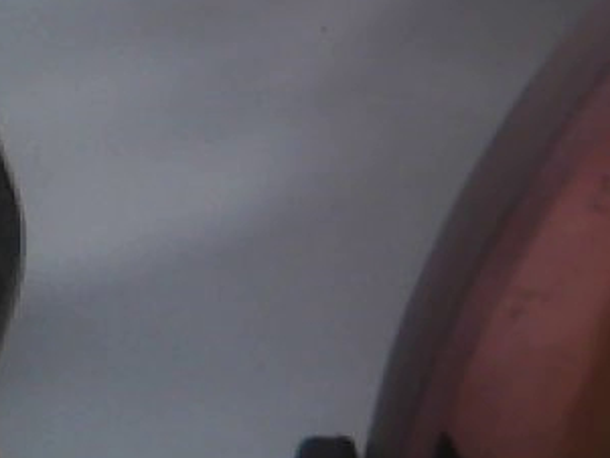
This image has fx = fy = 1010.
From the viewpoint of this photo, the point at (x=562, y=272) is 11.5 centimetres away.
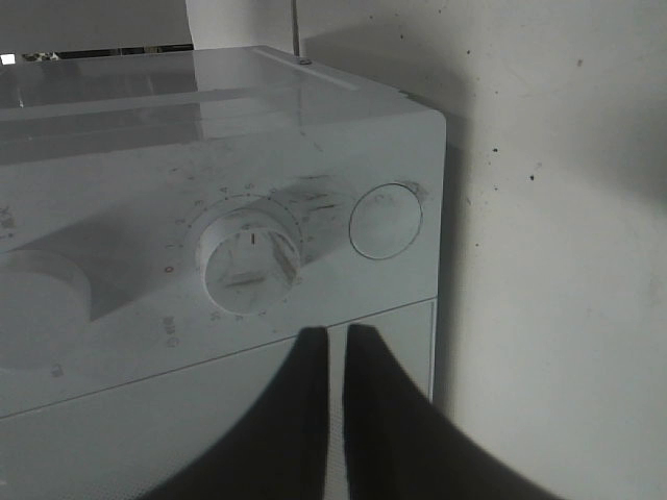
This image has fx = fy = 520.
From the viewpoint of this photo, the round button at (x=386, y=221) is 22.7 centimetres away.
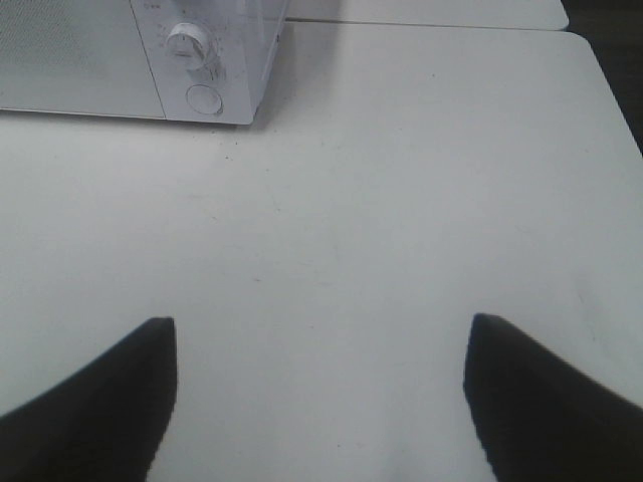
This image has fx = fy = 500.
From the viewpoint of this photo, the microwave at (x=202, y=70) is 47.9 centimetres away.
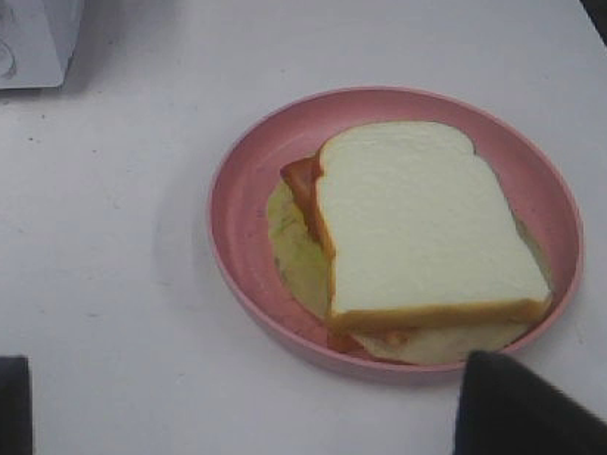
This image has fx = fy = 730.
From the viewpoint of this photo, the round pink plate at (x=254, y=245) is 43.5 centimetres away.
